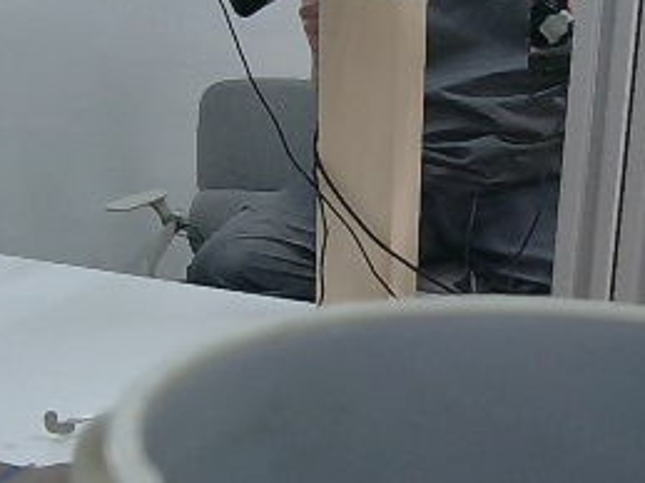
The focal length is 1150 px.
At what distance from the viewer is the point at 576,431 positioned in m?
0.154

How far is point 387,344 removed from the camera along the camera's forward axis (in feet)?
0.505

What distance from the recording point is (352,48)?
1276 mm

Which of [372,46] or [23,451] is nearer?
[23,451]

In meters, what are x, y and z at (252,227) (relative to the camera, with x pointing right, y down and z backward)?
(-0.097, -0.019, -1.625)

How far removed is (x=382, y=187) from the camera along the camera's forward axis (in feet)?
4.297

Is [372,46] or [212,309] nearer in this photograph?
[372,46]

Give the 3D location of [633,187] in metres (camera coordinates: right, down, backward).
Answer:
(0.153, -0.026, -0.556)

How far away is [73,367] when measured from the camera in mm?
1259

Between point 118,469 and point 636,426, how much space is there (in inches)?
2.86

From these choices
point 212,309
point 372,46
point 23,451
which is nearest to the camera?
point 23,451

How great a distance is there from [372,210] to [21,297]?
479 mm

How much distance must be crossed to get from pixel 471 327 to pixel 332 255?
1186 millimetres

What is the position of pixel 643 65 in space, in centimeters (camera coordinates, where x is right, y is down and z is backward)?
(15.4, -8.4, -54.5)

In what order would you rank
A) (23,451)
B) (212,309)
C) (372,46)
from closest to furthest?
(23,451)
(372,46)
(212,309)

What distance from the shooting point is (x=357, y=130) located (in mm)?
1300

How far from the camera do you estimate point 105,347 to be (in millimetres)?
1320

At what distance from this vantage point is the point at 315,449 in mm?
153

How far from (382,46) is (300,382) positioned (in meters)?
1.138

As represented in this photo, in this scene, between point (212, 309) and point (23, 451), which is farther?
point (212, 309)

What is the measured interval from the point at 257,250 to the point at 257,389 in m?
1.453

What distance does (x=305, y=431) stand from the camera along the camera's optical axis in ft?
0.500
